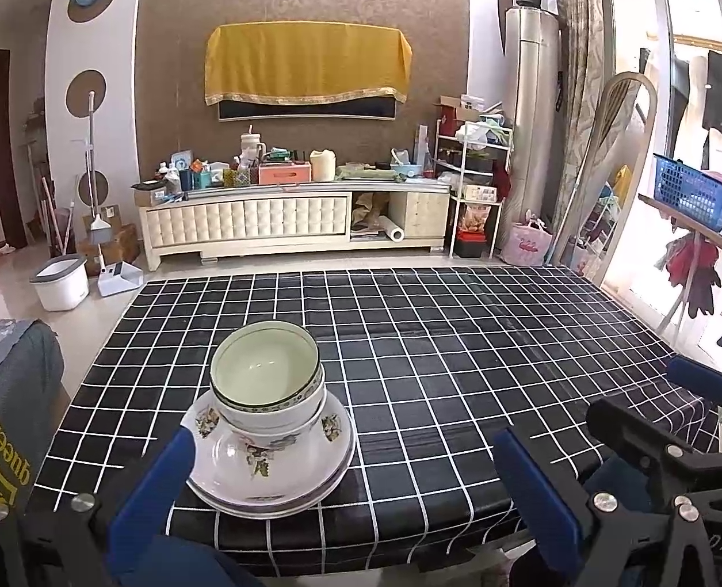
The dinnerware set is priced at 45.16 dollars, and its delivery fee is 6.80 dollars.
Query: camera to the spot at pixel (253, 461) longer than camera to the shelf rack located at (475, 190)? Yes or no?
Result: no
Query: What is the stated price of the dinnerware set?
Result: The stated price of the dinnerware set is 45.16 dollars.
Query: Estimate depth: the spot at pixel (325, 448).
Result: approx. 0.34 m
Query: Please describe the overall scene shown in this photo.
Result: The photo shows a living room with a table in the foreground covered by a dark cloth with white grid lines, on which stacked bowls and plates rest. Parts of black and blue grippers are visible near the bottom edge. In the background are a pale cabinet crowded with household items, a yellow cloth hung on the wall, a metal rack, and a tall mirror.
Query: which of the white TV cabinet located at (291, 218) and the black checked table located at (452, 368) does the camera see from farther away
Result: the white TV cabinet
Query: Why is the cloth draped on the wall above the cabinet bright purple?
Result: The cloth draped above the cabinet is not purple; it is golden yellow.
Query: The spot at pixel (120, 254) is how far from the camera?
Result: approx. 1.65 m
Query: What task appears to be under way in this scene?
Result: Stacking or unstacking dishes.
